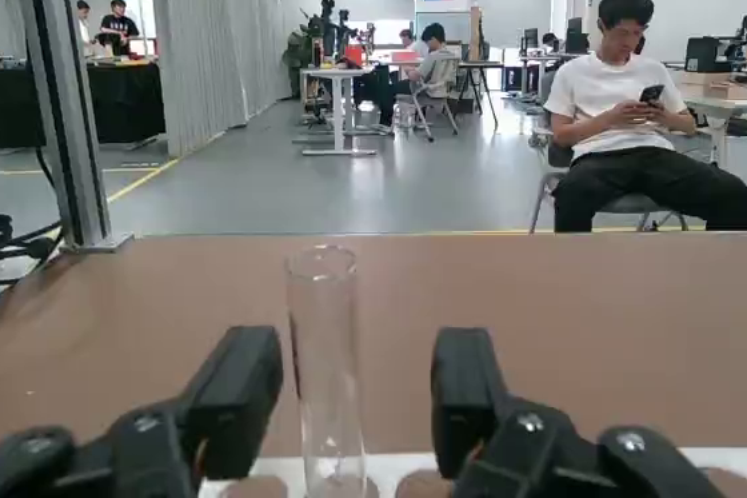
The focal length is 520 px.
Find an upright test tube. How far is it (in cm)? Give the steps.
Position in the image: (324, 365)
Edges: (295, 376), (357, 370)
Apparent span = √((357 − 295)² + (376 − 370)²) = 62 px
True span ≈ 1.7 cm
Depth = focal length × true span / apparent span = 520 × 1.7 / 62 = 14.3 cm
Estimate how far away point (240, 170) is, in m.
4.17
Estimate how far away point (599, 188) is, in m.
1.74
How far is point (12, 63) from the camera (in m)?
5.12
